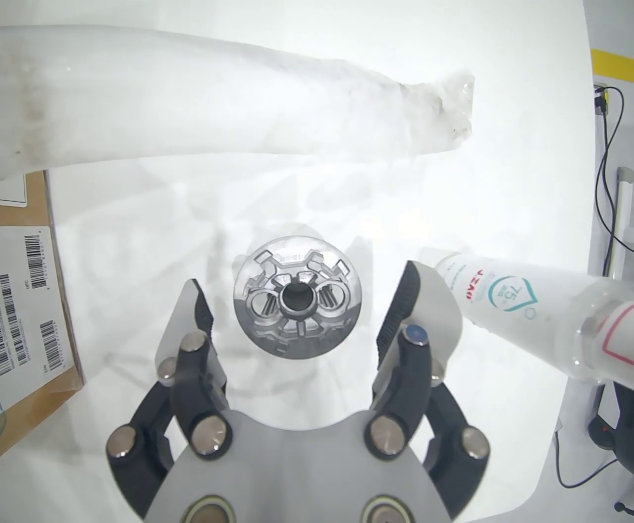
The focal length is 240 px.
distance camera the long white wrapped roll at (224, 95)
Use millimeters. It's 138mm away.
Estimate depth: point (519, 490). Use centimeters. Roughly 20.1cm.
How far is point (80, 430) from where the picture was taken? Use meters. Looks like 0.178m.
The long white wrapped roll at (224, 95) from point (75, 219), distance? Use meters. About 0.125m apart.
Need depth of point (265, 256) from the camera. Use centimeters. 10.2cm or so.
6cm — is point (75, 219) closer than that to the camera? no
